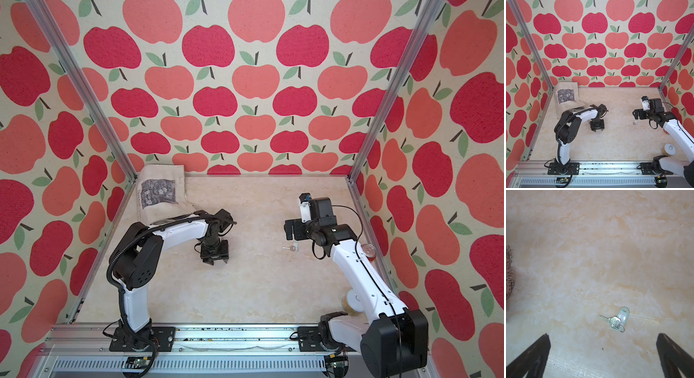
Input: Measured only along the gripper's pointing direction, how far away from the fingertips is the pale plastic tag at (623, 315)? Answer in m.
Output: 0.130
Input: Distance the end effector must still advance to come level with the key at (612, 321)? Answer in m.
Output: 0.124
